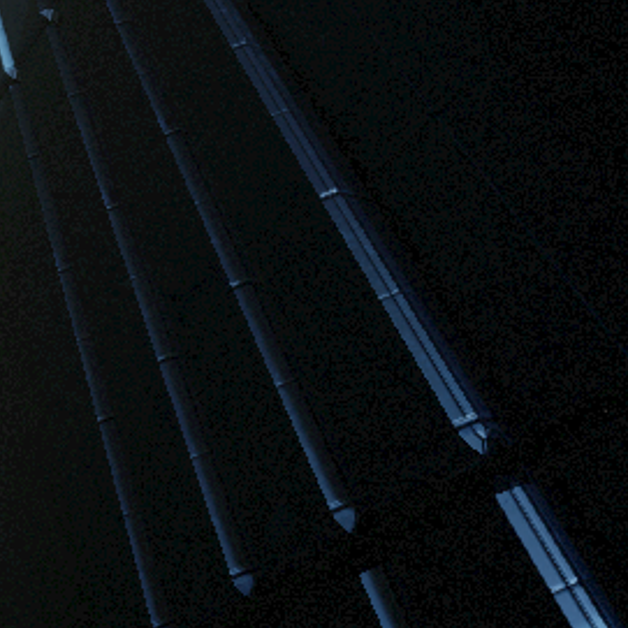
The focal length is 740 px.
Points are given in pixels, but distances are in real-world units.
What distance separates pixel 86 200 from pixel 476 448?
158 inches

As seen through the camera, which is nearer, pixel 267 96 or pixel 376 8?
pixel 376 8

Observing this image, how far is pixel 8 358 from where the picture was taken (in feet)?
25.3

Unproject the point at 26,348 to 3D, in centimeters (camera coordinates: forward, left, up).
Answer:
(746, 295, -38)

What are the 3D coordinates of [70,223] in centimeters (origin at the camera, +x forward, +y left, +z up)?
(665, 226, 82)

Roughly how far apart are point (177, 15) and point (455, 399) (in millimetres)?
3700

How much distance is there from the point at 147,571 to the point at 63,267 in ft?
8.81

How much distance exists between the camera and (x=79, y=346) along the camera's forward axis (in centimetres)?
643

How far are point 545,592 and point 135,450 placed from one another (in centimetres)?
303

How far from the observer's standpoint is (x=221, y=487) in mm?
5309

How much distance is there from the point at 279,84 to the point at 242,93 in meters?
0.27

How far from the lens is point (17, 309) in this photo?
7.66 meters

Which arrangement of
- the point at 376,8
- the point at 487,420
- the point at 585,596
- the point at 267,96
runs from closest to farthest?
the point at 585,596 < the point at 487,420 < the point at 376,8 < the point at 267,96

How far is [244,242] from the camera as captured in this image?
5118mm

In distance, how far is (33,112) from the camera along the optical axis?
7320 millimetres

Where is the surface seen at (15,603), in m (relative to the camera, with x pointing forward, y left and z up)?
(7.24, 2.84, -2.67)

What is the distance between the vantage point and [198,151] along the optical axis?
5.78 meters

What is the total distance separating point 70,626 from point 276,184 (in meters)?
4.23

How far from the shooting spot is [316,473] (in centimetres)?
467

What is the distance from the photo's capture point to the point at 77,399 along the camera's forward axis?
637cm

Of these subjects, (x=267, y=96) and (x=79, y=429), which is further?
(x=79, y=429)

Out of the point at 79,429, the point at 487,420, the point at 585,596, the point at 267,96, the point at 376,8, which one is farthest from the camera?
the point at 79,429
